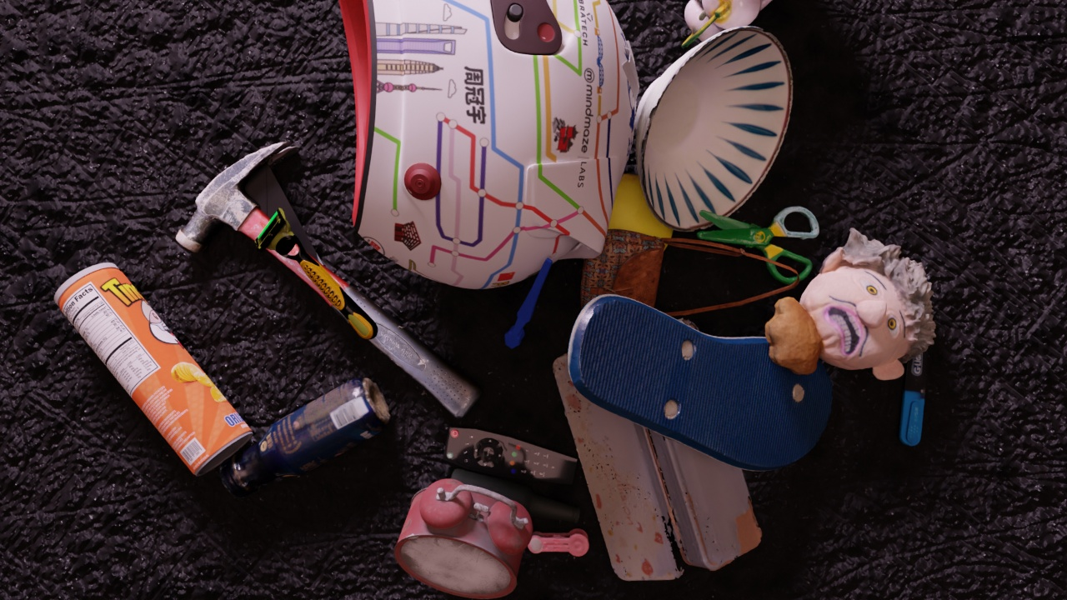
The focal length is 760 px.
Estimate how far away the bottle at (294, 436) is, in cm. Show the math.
Edges: (222, 482), (383, 395)
True span across the line of sight ≈ 17.0 cm
Span in pixels = √((383 − 222)² + (482 − 395)²) = 183 px
Depth = focal length × true span ÷ span in pixels = 760 × 17.0 ÷ 183 = 70.6 cm
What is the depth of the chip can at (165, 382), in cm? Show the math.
Edges: (77, 273), (227, 458)
True span across the line of sight ≈ 22.4 cm
Span in pixels = √((227 − 77)² + (458 − 273)²) = 238 px
Depth = focal length × true span ÷ span in pixels = 760 × 22.4 ÷ 238 = 71.5 cm
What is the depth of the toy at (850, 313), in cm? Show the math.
Edges: (765, 325), (935, 325)
True span across the line of sight ≈ 14.5 cm
Span in pixels = 935 − 765 = 170 px
Depth = focal length × true span ÷ span in pixels = 760 × 14.5 ÷ 170 = 64.8 cm
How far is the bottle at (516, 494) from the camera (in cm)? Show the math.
Edges: (453, 470), (578, 522)
True span across the line of sight ≈ 12.6 cm
Span in pixels = √((578 − 453)² + (522 − 470)²) = 135 px
Depth = focal length × true span ÷ span in pixels = 760 × 12.6 ÷ 135 = 70.9 cm
